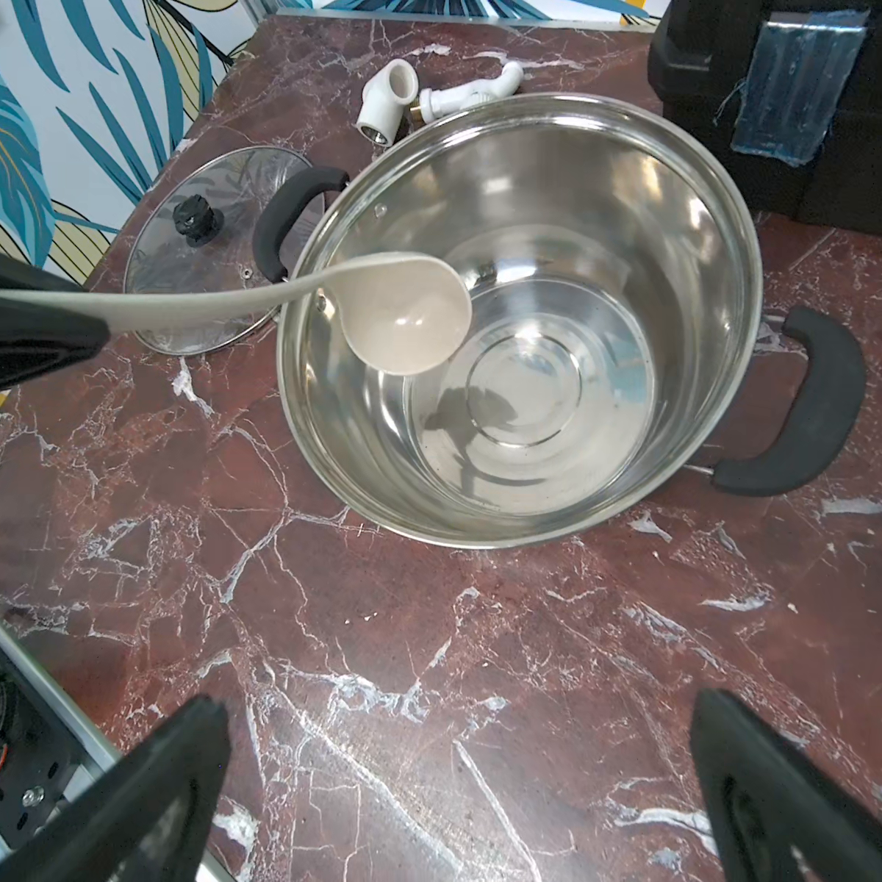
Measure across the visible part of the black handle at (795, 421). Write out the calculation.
True size ≈ 7.6 cm
Opposite edges: (760, 495), (842, 325)
Apparent size = √((842 - 760)² + (495 - 325)²) = 189 px
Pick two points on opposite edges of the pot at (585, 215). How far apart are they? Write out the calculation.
True size ≈ 25.1 cm
Opposite edges: (283, 403), (756, 239)
Apparent size = √((756 - 283)² + (403 - 239)²) = 501 px
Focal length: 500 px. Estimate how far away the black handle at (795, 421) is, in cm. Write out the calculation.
Distance from the camera = focal length · true size / apparent size = 500 · 7.6 / 189 = 20.1 cm
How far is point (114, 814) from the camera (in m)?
0.07
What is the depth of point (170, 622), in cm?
39.5
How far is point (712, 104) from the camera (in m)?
0.29
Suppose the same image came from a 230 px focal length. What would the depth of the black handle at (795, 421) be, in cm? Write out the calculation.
Distance from the camera = focal length · true size / apparent size = 230 · 7.6 / 189 = 9.2 cm
